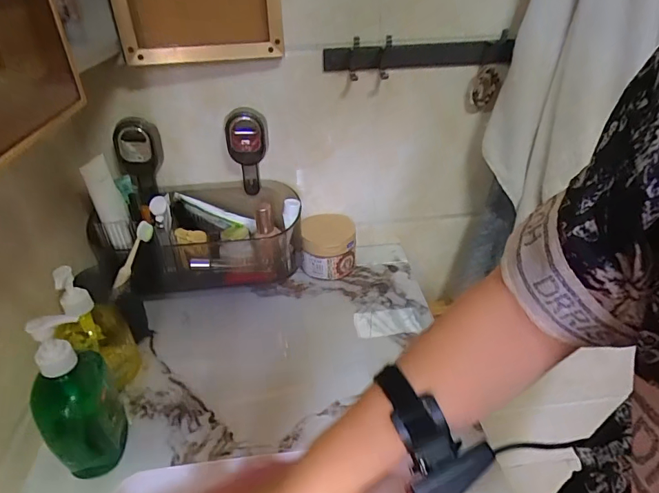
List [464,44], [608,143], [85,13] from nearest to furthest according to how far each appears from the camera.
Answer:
[608,143] → [85,13] → [464,44]

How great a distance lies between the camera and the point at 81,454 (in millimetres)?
440

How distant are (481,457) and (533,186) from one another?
0.462m

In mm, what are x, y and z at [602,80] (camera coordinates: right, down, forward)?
(357, -217, 571)

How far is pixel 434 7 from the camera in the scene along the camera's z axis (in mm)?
672

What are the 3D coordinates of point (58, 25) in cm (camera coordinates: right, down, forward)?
(-23.9, -19.6, 38.6)

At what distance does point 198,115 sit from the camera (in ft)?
2.255

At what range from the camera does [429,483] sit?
0.330 meters

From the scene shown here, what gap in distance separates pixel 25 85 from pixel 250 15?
0.392 m

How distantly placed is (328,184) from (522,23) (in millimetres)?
364

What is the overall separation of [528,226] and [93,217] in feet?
1.853

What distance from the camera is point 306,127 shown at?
0.687 m

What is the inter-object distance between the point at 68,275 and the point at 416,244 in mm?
576

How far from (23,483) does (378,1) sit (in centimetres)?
69.0

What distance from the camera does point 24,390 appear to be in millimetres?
503

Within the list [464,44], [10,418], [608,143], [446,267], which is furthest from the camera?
[446,267]

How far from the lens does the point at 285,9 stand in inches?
19.99

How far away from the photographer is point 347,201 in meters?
0.778

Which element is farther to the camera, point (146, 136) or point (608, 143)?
point (146, 136)

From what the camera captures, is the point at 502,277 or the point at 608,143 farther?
the point at 502,277

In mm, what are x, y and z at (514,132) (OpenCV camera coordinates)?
(276, -170, 651)

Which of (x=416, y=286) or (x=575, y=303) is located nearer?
(x=575, y=303)

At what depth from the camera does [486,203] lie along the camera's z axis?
80.3 centimetres
